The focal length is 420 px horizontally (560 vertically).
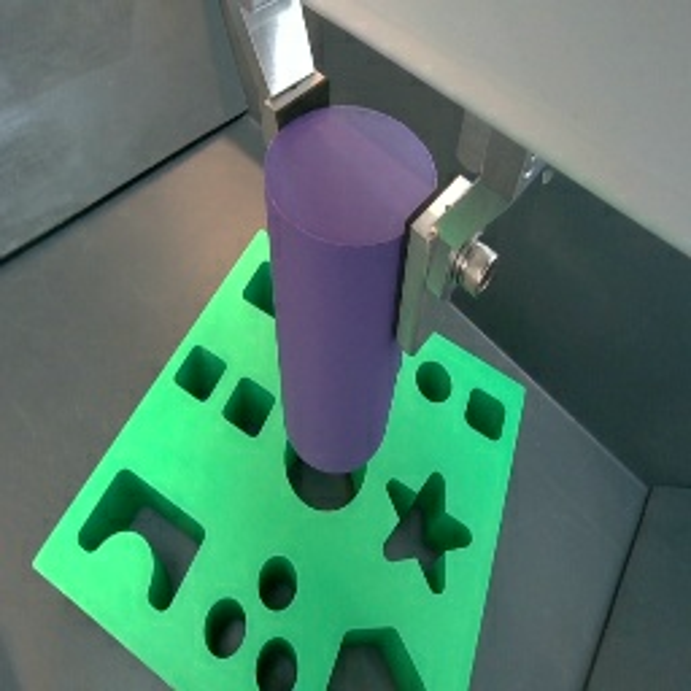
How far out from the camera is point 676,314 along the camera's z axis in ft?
0.961

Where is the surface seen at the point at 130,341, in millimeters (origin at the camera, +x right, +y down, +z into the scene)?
(-171, -2, 346)

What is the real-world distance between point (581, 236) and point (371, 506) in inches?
8.72

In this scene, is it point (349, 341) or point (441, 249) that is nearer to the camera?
point (441, 249)

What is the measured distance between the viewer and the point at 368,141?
0.424ft

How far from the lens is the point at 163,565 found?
0.252 m

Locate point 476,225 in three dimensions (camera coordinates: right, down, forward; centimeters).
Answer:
(3.5, -2.3, 10.7)

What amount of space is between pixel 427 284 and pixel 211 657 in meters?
0.188

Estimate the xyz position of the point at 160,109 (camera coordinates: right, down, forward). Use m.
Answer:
(-0.185, -0.185, 0.437)

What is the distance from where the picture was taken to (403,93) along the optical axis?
36.9 cm

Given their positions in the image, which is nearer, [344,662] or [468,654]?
[468,654]

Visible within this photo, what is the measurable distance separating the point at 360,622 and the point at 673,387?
26.4cm

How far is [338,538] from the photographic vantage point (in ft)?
0.814

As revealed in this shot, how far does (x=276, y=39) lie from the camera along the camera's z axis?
12.6 centimetres

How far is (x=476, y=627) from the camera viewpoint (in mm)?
235

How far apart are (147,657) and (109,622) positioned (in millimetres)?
25

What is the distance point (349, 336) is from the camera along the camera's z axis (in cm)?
13.1

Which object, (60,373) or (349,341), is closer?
(349,341)

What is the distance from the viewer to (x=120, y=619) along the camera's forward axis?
217 mm

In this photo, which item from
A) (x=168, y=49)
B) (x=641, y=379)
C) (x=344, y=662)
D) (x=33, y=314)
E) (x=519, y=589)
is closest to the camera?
(x=344, y=662)

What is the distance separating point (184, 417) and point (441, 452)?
0.553 ft

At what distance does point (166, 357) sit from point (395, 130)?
10.64 inches

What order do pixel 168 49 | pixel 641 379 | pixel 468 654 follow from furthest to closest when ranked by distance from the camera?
pixel 168 49
pixel 641 379
pixel 468 654
